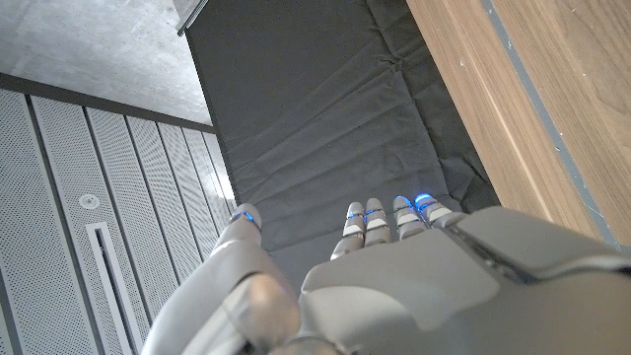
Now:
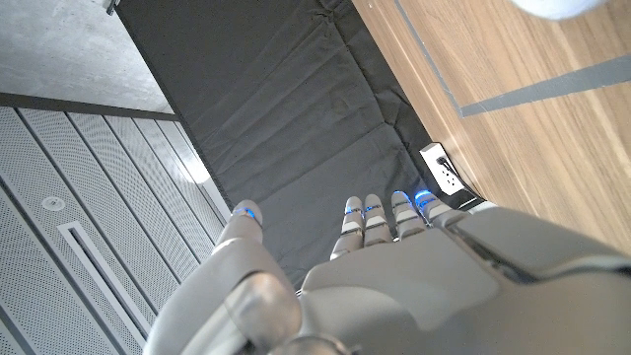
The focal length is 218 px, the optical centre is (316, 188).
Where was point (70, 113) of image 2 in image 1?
[128, 117]
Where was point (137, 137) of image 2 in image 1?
[182, 146]
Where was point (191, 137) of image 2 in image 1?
[227, 162]
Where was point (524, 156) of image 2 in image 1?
out of view
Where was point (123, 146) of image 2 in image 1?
[167, 153]
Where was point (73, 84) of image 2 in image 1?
[137, 91]
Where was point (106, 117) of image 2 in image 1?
[159, 124]
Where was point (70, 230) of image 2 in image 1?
[96, 230]
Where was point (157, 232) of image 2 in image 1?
[176, 245]
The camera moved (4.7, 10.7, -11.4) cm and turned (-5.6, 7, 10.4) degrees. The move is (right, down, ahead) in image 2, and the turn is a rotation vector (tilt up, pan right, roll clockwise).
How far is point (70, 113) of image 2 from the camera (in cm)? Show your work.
Match in image 1: (128, 117)
Lens distortion: small, but non-square pixels can throw off triangulation
Depth ≈ 135.0 cm
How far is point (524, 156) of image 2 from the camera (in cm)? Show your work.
Match in image 1: out of view, so can't triangulate
Depth ≈ 31.6 cm
